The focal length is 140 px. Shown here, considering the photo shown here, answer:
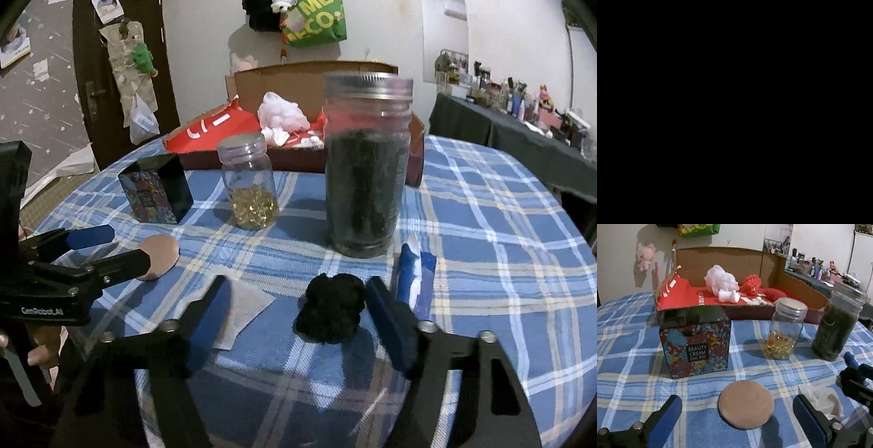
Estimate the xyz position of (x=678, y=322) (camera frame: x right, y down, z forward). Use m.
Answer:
(-0.051, -0.014, 0.126)

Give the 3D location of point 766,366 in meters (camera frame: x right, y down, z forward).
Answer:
(0.041, 0.039, 0.181)

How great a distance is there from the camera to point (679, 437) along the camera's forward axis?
0.309 feet

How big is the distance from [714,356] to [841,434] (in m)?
0.136

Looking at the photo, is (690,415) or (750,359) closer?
(690,415)

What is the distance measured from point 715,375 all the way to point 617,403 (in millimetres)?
124

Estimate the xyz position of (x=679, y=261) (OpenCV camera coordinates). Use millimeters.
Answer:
(-173, -242, 390)

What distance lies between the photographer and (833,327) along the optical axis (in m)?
0.182

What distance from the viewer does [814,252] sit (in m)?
1.280

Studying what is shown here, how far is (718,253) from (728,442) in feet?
1.562

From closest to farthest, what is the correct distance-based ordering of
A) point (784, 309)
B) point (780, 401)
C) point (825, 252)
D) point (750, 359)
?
point (780, 401) → point (784, 309) → point (750, 359) → point (825, 252)

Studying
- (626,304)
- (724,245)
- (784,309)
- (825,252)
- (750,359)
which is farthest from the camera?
(825,252)

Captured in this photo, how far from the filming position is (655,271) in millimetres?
1092

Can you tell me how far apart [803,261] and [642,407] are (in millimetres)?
1475

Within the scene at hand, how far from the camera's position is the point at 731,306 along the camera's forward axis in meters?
0.235

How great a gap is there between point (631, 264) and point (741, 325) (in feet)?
4.750

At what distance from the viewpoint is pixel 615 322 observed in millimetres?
250

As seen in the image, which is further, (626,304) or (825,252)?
(825,252)

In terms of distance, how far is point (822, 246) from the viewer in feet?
4.042

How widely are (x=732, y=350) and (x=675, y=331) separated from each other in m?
0.098

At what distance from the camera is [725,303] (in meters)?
0.334

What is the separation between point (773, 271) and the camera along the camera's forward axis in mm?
476

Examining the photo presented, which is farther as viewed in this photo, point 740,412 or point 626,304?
point 626,304
